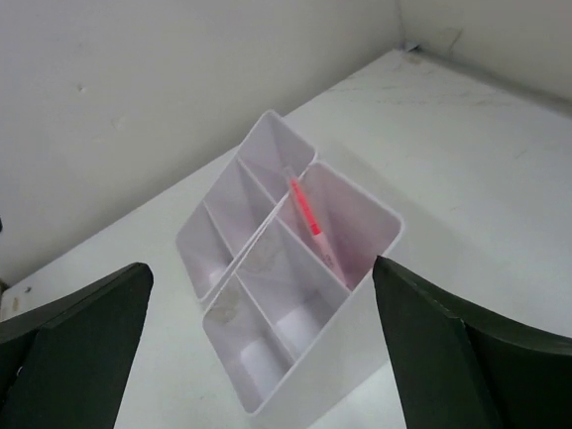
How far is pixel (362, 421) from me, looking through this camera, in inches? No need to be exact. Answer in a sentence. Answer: The camera is 11 inches from pixel (362, 421).
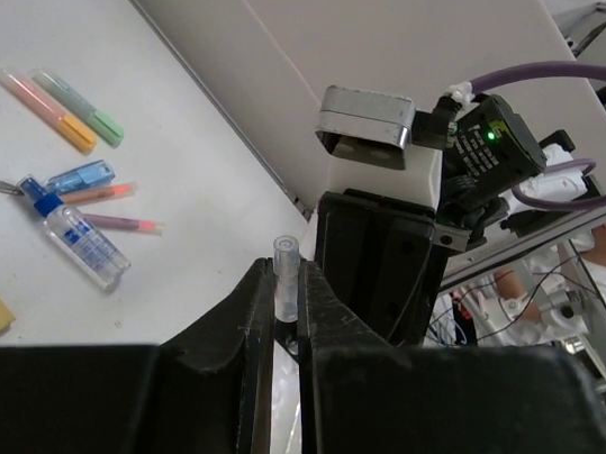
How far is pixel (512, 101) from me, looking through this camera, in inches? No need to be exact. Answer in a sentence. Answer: The camera is 30 inches from pixel (512, 101).
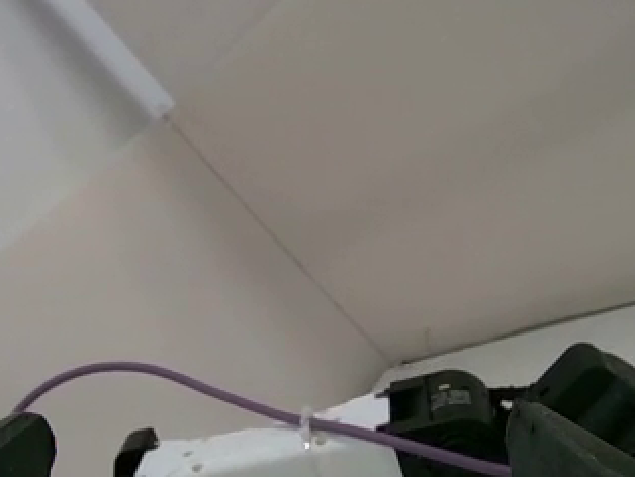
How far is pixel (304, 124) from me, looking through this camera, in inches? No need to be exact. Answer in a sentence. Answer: The camera is 45 inches from pixel (304, 124).
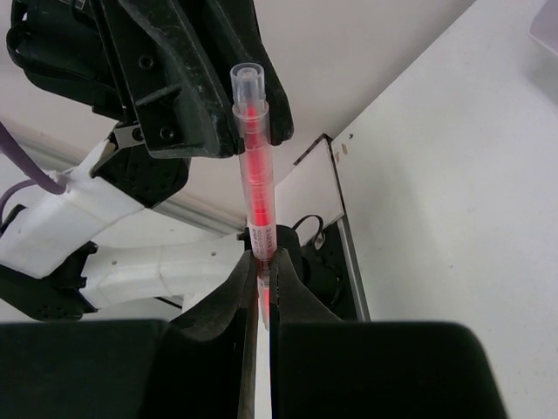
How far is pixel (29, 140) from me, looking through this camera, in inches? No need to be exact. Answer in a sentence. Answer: The camera is 23 inches from pixel (29, 140).
